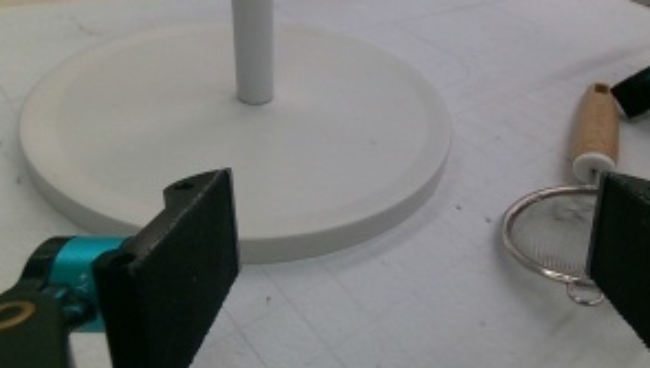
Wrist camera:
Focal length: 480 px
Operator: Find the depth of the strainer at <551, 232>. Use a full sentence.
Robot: The camera sees the strainer at <551, 232> at a depth of 0.209 meters.
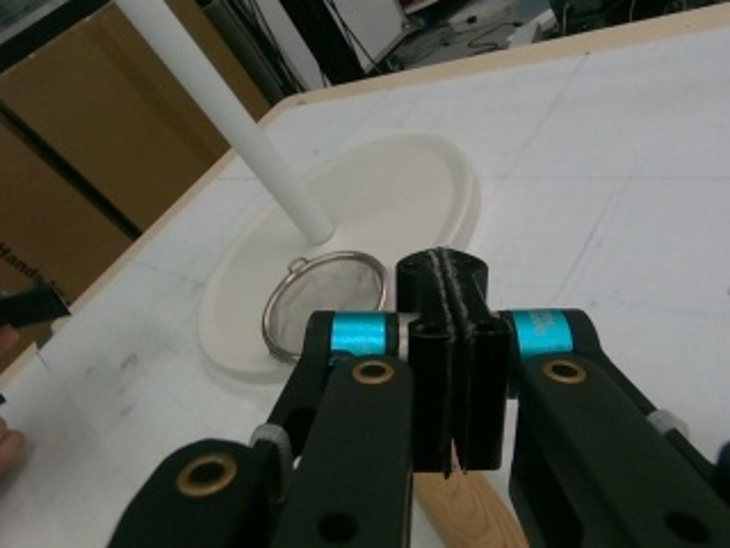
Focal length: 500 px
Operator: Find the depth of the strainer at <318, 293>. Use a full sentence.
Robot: The camera sees the strainer at <318, 293> at a depth of 0.273 meters.
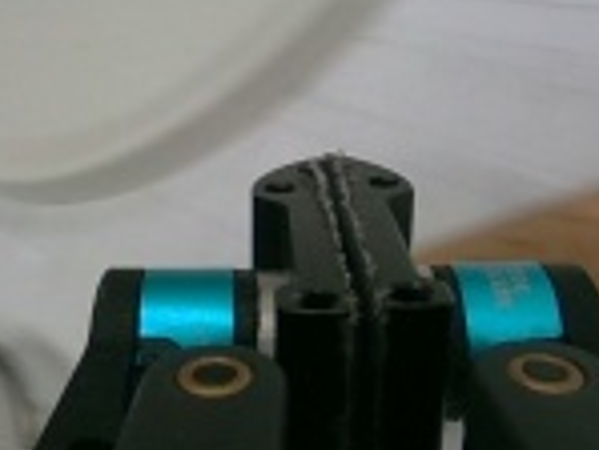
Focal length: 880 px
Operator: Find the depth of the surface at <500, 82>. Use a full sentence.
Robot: The camera sees the surface at <500, 82> at a depth of 0.148 meters.
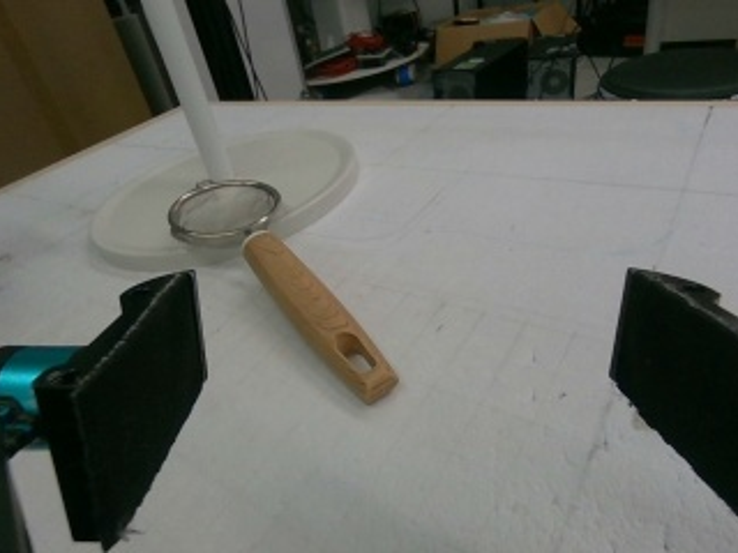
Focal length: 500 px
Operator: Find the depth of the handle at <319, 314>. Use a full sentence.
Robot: The camera sees the handle at <319, 314> at a depth of 0.213 meters.
